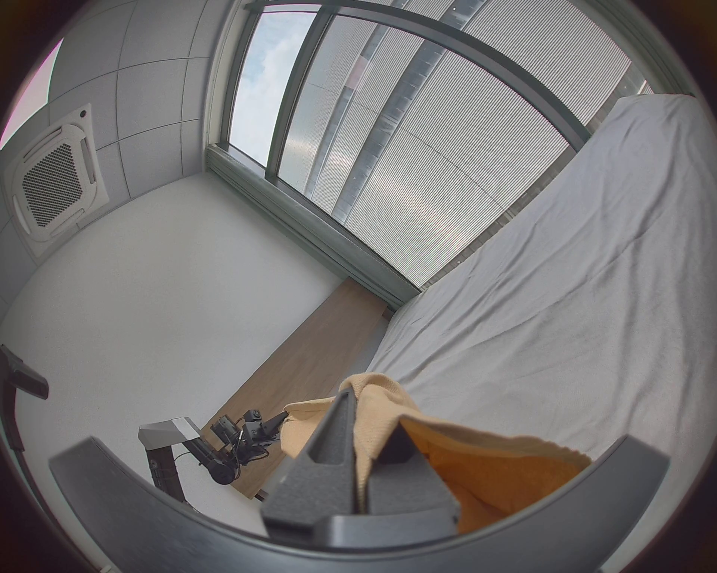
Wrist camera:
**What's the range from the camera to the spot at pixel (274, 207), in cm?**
About 146.6cm.

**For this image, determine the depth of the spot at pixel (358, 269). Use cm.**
About 145.0cm.

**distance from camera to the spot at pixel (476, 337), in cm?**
About 49.3cm.

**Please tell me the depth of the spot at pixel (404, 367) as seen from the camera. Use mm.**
About 736mm.

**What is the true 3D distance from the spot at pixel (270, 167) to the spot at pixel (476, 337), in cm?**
About 191.0cm.

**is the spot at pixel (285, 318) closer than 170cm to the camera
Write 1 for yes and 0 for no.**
1

